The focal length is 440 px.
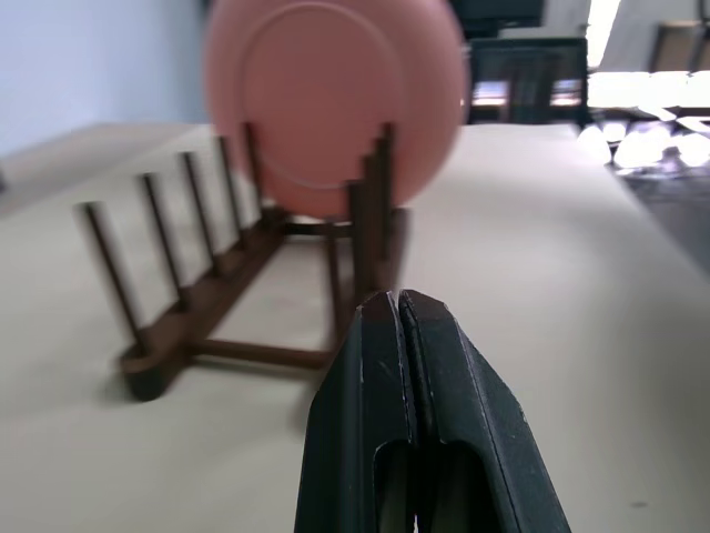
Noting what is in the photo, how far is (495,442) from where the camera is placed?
0.060 meters

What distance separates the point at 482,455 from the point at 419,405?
0.011 metres

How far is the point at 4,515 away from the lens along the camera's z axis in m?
0.168

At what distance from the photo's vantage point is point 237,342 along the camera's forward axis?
0.233 meters

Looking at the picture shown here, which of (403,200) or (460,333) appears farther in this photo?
(403,200)

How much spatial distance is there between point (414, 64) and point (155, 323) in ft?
0.715

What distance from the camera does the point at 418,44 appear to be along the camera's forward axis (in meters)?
0.266

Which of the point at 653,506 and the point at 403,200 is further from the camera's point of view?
the point at 403,200

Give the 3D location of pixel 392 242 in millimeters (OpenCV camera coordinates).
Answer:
(25, -18, 312)

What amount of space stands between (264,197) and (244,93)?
76mm

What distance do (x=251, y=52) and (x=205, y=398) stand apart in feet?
0.729

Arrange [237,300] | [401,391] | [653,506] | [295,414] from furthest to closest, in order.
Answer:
[237,300], [295,414], [653,506], [401,391]

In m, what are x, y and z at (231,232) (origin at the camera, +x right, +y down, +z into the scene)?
(-0.108, -0.031, 0.378)

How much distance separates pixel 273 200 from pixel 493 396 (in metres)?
0.310

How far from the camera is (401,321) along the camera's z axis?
83mm

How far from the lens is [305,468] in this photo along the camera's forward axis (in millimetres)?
61

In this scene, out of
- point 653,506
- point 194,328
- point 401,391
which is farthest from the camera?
point 194,328

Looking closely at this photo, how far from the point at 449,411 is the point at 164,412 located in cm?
18.7

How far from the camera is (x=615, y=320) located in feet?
0.835

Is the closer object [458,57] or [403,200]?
[458,57]

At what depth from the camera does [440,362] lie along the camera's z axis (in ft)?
0.229

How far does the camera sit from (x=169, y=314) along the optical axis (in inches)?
9.71

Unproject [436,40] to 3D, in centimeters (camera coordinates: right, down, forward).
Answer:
(4.9, -13.9, 26.5)
